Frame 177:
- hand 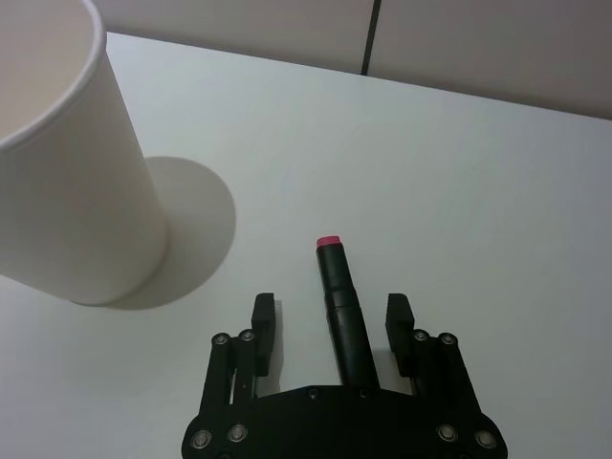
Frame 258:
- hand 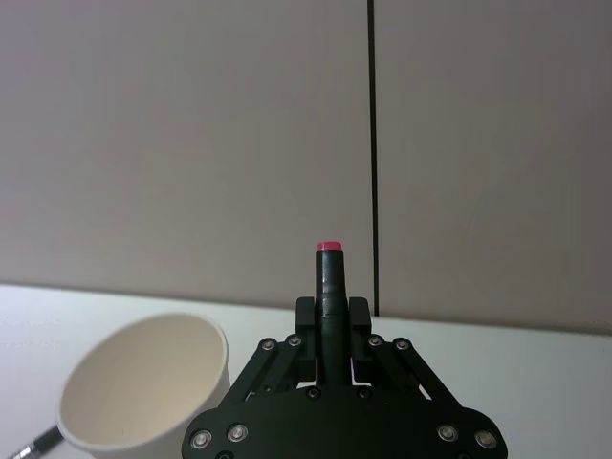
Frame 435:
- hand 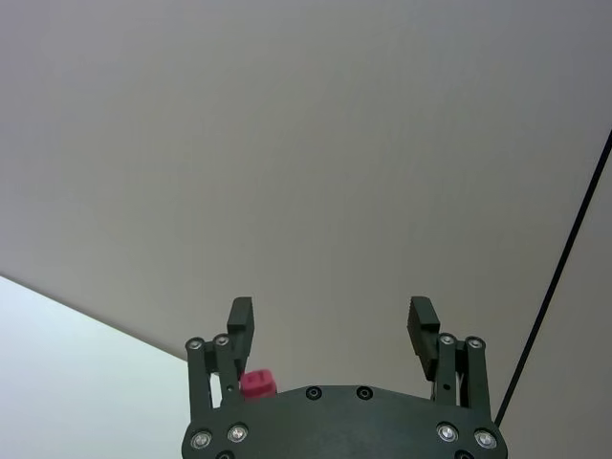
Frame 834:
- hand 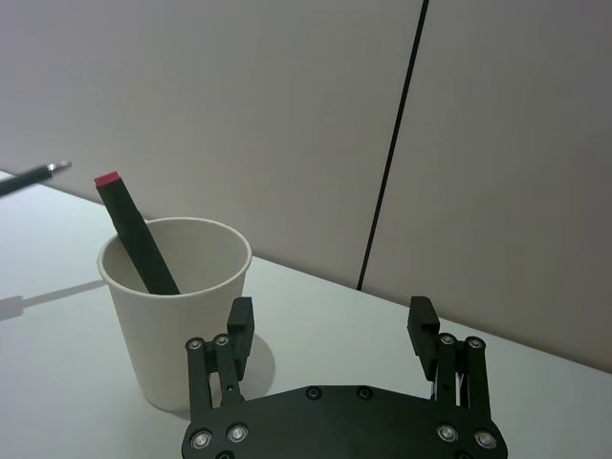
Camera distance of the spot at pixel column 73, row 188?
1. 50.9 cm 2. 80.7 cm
1
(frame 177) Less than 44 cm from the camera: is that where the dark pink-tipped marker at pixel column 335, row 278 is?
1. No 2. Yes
2
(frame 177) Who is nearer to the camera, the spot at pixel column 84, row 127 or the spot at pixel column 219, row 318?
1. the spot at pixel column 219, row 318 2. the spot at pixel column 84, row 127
2
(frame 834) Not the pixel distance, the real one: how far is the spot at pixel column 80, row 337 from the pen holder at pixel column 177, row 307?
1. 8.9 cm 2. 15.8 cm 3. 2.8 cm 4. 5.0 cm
2
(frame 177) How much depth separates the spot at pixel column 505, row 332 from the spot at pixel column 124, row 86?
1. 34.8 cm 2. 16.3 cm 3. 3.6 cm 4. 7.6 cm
4
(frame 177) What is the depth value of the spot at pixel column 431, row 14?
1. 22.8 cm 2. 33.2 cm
1
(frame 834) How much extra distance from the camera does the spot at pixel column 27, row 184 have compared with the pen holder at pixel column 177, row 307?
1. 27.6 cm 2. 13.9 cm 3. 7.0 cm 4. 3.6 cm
3
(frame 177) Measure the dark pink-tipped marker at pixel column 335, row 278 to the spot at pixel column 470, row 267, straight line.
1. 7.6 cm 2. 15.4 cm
1
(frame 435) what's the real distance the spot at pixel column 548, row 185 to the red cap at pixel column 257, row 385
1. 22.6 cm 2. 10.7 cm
1
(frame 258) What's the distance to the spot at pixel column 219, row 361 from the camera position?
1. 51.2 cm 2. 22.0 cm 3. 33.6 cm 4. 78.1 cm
2
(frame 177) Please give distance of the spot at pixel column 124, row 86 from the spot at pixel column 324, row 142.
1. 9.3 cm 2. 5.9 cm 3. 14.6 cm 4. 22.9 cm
3
